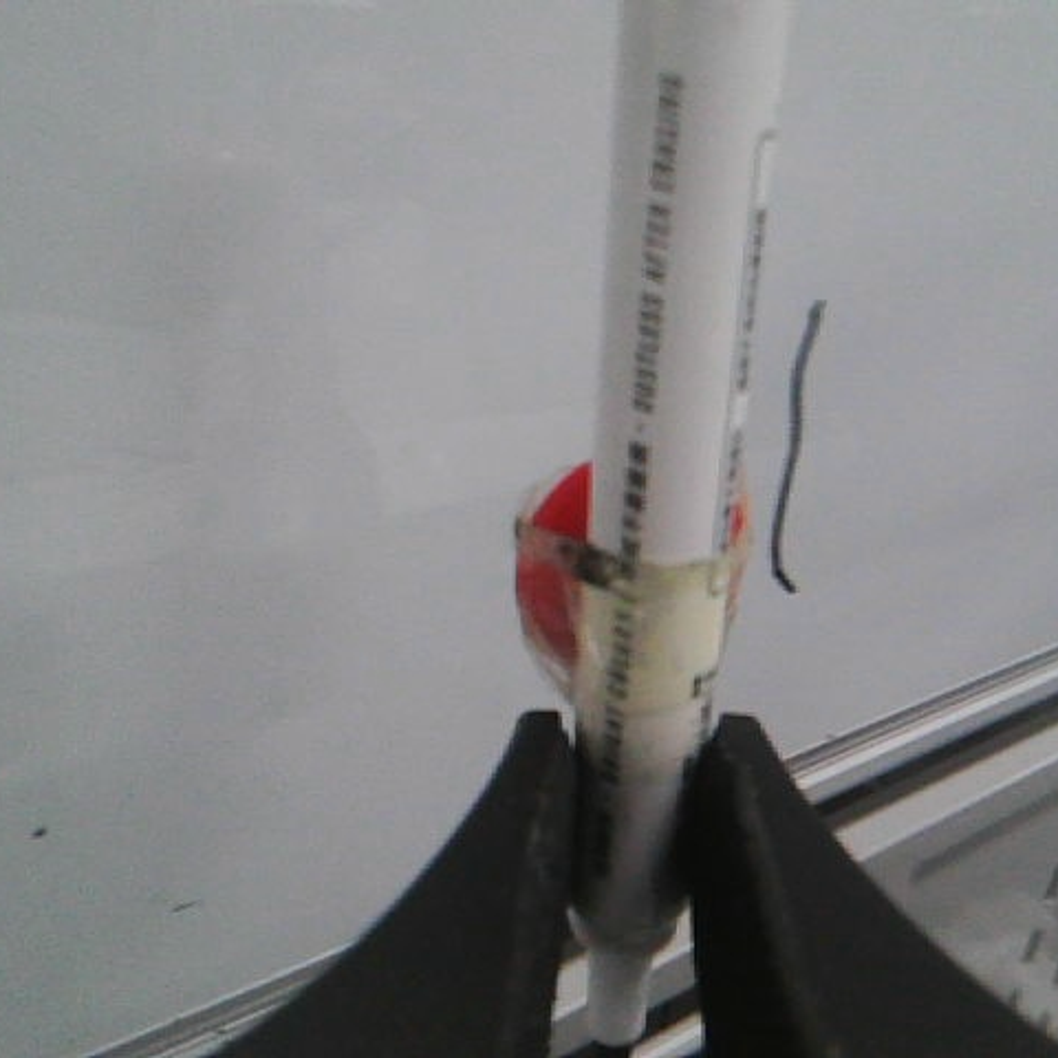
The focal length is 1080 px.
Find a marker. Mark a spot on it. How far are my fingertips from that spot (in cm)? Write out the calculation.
Where the fingertips would meet: at (638, 794), depth ≈ 11.6 cm
Marker: at (697, 60), depth ≈ 8.1 cm
Forward = object depth - fingertip depth = 8.1 - 11.6 = -3.5 cm
Right of the fingertips ≈ 0.5 cm
Down from the fingertips ≈ -6.5 cm
Straight-line distance = √(forward² + right² + down²) = √((-3.5)² + 0.5² + (-6.5)²) = 7.4 cm
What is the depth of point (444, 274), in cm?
18.6
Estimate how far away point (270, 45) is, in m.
0.15
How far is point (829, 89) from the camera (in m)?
0.22
